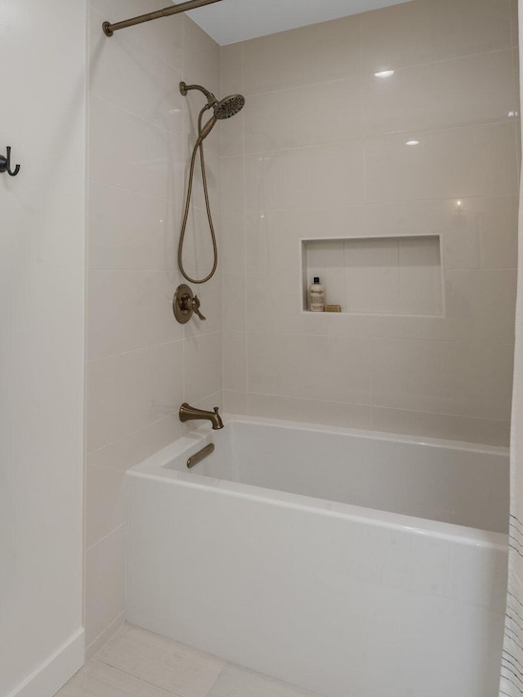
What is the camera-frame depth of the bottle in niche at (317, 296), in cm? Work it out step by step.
Opposite edges: (316, 276), (316, 312)
Real span across the view ≈ 17.6 cm
Span in pixels = 312 − 276 = 36 px
Focal length ≈ 470 px
Depth = focal length × real span / span in pixels = 470 × 17.6 / 36 = 229.8 cm
